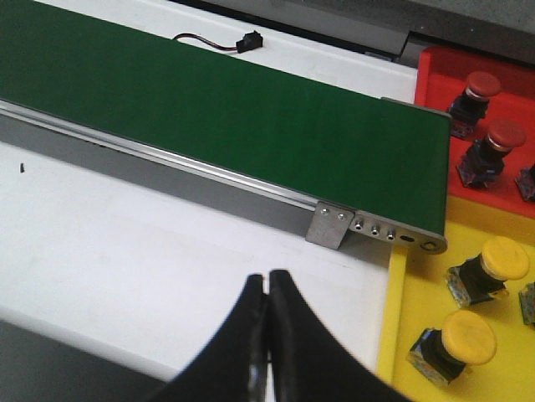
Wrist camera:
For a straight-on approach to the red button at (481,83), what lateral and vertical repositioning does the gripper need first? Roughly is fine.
right 0.23 m, then up 0.02 m
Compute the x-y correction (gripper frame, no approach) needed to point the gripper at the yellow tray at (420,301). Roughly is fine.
right 0.14 m, then down 0.16 m
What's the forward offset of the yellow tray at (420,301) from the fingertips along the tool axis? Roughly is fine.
approximately 0.23 m
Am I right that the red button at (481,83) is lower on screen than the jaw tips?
no
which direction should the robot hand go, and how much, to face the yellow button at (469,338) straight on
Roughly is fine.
right 0.14 m, then down 0.13 m
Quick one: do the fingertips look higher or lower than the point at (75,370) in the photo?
higher
